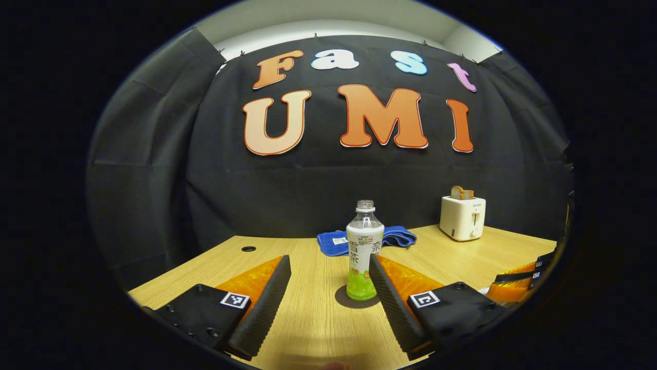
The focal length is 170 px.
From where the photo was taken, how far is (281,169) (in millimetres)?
635

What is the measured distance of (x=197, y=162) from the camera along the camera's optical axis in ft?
2.103

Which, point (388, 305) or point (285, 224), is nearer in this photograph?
point (388, 305)

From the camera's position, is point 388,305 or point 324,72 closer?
point 388,305

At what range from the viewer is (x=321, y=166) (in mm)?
626

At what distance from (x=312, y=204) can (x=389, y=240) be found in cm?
32.8

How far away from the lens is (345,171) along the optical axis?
62.3 centimetres

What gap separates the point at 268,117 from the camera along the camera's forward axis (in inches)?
25.09

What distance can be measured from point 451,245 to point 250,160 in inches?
34.32

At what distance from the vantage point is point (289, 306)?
232 millimetres

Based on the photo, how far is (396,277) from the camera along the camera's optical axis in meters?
0.095

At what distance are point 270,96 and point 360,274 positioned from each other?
2.767 feet

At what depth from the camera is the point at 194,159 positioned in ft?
2.100

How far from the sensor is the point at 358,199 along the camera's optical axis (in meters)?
0.628

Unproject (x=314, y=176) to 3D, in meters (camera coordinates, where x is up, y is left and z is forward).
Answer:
(0.052, 0.050, 0.630)

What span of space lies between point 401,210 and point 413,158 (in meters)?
0.251

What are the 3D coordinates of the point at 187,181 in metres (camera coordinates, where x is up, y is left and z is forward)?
(0.038, 0.745, 0.636)

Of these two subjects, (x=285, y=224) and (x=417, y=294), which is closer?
(x=417, y=294)

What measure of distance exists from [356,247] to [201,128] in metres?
0.971

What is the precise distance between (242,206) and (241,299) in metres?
0.680

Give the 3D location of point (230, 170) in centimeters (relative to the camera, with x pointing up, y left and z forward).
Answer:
(9.0, 44.0, 64.4)
